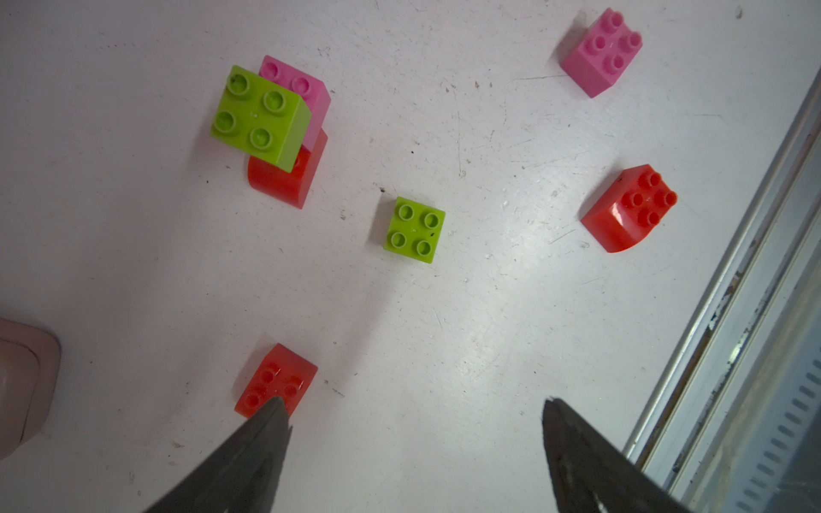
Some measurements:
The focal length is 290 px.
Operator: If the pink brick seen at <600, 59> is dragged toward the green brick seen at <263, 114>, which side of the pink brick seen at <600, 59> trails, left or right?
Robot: Right.
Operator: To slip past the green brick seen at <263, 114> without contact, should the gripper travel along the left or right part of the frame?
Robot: Right.
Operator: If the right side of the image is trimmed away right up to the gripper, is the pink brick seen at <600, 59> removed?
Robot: Yes.
